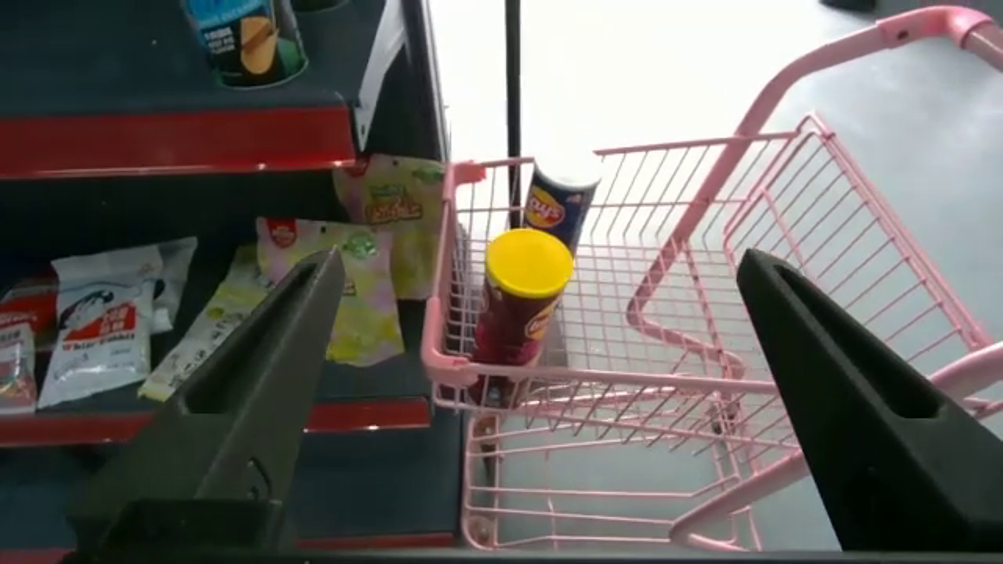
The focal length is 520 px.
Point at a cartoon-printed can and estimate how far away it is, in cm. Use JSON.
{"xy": [566, 169], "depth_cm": 49.7}
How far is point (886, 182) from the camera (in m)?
1.776
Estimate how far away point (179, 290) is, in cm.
77.0
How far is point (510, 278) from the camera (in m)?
0.391
